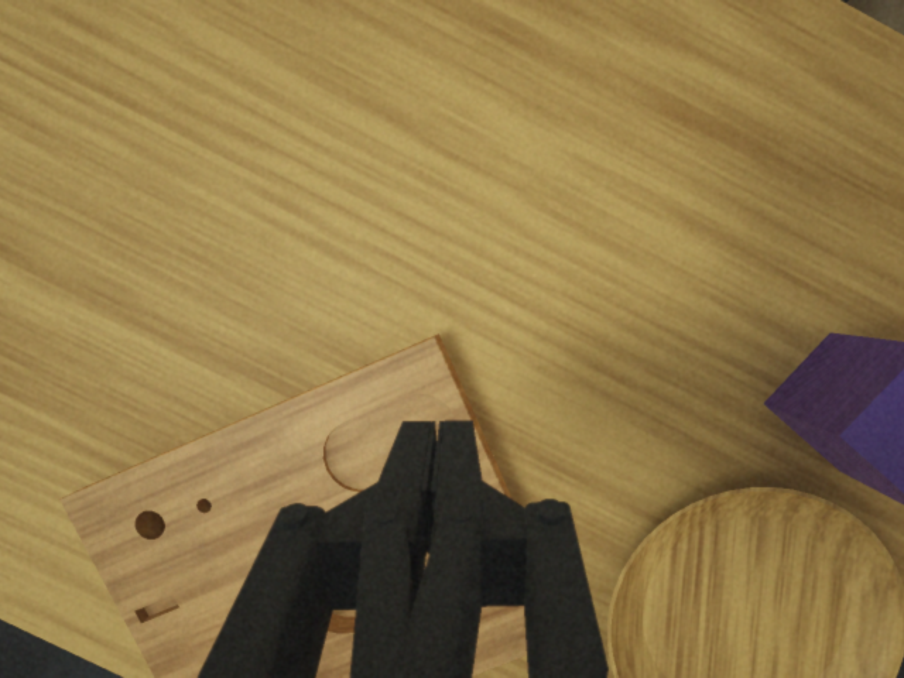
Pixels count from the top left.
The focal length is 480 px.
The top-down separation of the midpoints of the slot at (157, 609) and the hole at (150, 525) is 0.041 metres.
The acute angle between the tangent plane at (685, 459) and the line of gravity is 90°.
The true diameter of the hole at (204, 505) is 0.007 metres.
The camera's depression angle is 82°.
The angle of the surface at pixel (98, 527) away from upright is 90°.
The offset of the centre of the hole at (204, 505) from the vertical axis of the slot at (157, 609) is 0.056 metres.
